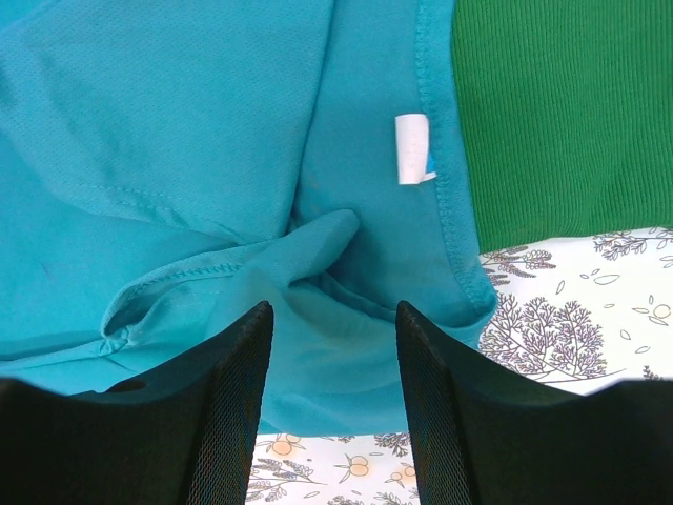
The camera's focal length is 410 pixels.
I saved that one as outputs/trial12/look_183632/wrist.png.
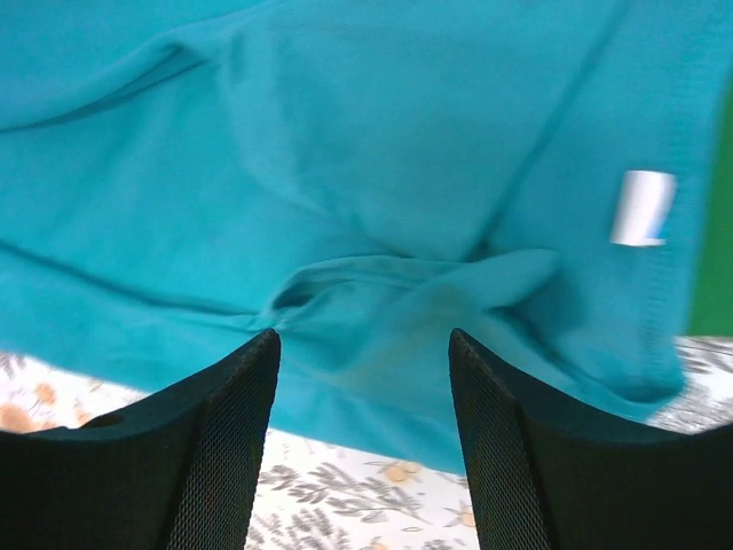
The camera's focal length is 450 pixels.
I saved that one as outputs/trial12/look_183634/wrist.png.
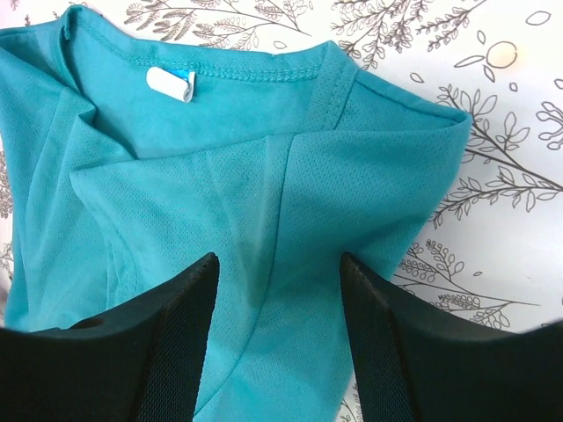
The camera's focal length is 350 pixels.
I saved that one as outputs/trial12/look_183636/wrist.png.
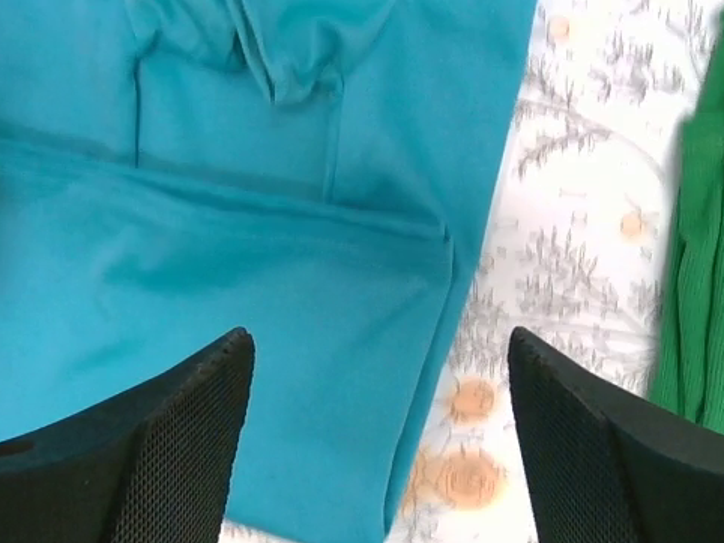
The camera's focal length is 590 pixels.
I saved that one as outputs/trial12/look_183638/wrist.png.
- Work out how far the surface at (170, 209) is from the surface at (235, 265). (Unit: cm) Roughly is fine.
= 4
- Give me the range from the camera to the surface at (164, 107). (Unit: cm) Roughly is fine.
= 28
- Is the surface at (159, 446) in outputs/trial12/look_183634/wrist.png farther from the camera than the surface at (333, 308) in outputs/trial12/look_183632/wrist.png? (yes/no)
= no
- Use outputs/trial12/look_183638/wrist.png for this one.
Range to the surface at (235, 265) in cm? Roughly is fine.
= 27
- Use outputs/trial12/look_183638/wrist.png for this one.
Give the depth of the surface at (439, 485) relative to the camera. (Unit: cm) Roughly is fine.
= 28
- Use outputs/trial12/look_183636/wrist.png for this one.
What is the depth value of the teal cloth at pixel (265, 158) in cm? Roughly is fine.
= 15
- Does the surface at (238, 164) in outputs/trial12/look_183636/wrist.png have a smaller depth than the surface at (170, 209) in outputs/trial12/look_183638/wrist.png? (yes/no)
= yes
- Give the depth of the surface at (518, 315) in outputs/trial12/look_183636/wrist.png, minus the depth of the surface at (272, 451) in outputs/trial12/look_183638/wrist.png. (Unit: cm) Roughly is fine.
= -16
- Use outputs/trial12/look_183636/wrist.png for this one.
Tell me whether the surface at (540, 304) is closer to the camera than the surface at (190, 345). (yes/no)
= no
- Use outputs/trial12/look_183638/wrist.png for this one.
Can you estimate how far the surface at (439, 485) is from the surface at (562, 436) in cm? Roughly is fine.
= 19
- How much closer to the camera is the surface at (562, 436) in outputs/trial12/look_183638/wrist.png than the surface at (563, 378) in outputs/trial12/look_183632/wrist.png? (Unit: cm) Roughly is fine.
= 11
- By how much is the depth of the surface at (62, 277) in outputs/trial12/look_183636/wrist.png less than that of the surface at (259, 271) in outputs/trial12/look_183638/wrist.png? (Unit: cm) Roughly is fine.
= 5
